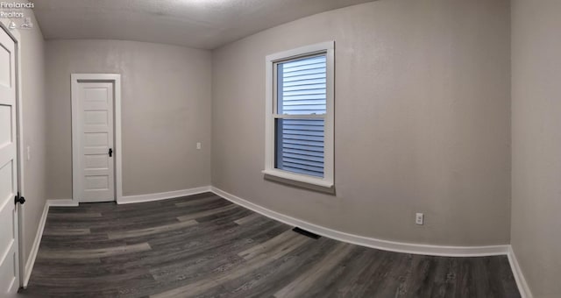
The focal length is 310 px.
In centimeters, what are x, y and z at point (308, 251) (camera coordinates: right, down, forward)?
(28, 101, 307)

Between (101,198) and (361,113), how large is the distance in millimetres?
4153

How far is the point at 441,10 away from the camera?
9.11 ft

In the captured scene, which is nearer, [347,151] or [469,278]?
[469,278]

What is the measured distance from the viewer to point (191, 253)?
119 inches

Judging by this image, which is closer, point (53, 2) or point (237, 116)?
point (53, 2)

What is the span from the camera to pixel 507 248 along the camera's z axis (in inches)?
108

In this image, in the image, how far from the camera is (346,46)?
3248 millimetres

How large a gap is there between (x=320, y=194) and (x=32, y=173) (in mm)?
2987

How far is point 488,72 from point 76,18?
14.3ft

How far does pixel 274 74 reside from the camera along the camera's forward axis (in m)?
4.16

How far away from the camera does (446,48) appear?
2.77 m

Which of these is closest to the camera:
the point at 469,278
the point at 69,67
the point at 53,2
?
the point at 469,278

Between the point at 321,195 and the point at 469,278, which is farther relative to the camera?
the point at 321,195

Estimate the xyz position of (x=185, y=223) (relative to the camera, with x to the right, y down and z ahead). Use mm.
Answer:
(-1191, 938, 3902)

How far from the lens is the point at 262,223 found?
154 inches

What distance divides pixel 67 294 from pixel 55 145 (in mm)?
3123

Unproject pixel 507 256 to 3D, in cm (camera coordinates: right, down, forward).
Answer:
(198, 93, 271)

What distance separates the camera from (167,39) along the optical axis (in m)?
4.72

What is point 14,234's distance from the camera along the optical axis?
7.14ft

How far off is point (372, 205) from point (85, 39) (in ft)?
15.2

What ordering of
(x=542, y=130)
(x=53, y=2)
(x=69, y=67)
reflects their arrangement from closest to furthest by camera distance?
1. (x=542, y=130)
2. (x=53, y=2)
3. (x=69, y=67)

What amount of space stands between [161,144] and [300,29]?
2926 millimetres
